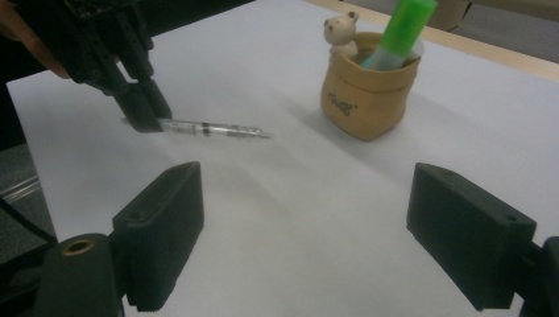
Measured from the camera, the surface at (270, 168) is 26.6 centimetres away.
Of the surface at (491, 145) and the surface at (256, 101), the camera is farther from the surface at (256, 101).
The surface at (526, 194) sits 23.0 centimetres from the camera.
The camera is separated from the surface at (394, 258) by 20.1 centimetres.
Seen from the camera, the surface at (125, 138) lies at a depth of 30.6 centimetres.
From the viewpoint of this photo, the surface at (477, 138) is 27.8 centimetres away.
Measured point to point, the surface at (526, 194) and the surface at (125, 138) are 37.6 centimetres apart.
